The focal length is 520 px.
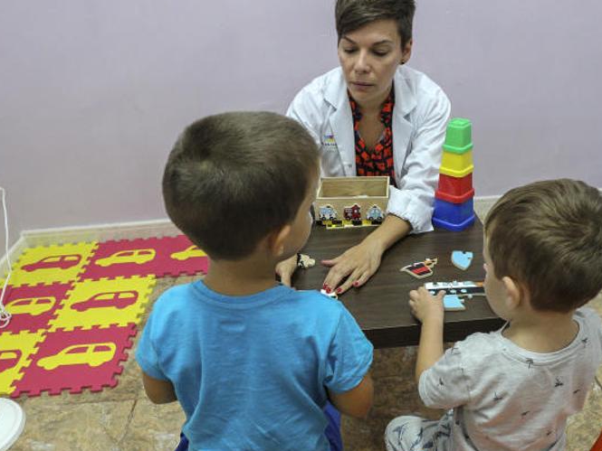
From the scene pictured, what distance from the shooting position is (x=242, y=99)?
244 cm

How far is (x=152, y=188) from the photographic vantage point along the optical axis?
268 cm

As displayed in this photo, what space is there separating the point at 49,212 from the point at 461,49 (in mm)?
2166

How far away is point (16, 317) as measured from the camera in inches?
91.9

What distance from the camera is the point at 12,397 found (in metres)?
1.93

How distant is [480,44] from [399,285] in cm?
156

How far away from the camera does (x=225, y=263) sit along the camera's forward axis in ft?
2.61

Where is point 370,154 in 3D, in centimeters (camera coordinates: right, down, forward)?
(24, -24, 175)

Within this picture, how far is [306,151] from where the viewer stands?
29.6 inches

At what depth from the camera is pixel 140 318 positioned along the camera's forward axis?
2252 millimetres

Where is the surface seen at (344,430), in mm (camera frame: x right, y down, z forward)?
(140, 644, 1647)

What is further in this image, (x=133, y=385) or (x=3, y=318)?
(x=3, y=318)

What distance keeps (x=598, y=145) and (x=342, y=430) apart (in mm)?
1985

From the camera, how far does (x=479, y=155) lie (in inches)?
103

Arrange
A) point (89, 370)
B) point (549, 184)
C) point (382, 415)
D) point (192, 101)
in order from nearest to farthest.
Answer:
point (549, 184) → point (382, 415) → point (89, 370) → point (192, 101)

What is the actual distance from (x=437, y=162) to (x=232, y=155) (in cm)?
101

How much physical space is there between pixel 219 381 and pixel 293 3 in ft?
5.97

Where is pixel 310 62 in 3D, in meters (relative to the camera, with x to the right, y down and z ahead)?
(0.05, -0.73, 2.34)

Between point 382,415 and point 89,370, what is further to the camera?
point 89,370

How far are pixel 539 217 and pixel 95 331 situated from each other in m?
1.89

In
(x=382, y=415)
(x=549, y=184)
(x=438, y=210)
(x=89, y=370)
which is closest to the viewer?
(x=549, y=184)

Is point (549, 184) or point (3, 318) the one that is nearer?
point (549, 184)

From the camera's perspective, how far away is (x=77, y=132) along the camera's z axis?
253 cm
